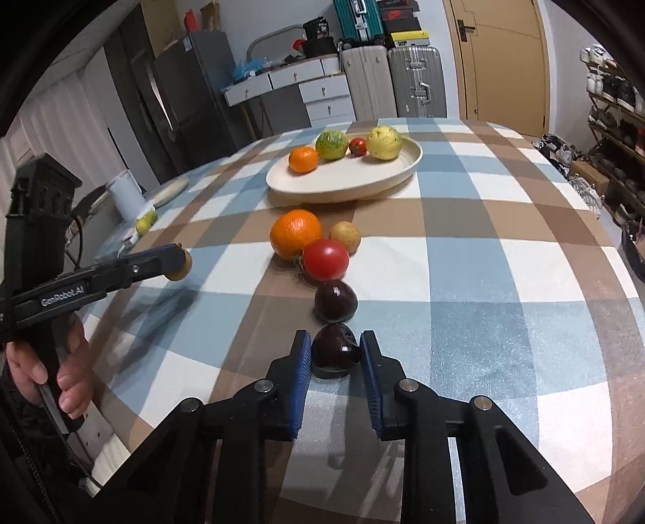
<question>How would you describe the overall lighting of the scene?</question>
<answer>Bright and fairly even indoor lighting.</answer>
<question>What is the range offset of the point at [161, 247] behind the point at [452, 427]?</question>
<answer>82 millimeters.</answer>
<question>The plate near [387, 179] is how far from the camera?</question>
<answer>219 millimeters.</answer>
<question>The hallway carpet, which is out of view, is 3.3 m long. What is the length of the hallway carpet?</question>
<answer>The hallway carpet is 3.3 m long.</answer>
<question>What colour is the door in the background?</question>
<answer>The door is tan.</answer>
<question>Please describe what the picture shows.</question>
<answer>A wide-angle view shows black gripper jaws in front of a row of fruit-like items on a checked tablecloth, with a white plate holding more of them, a hand holding another gripper at the left, and suitcases and a shoe rack in the background.</answer>
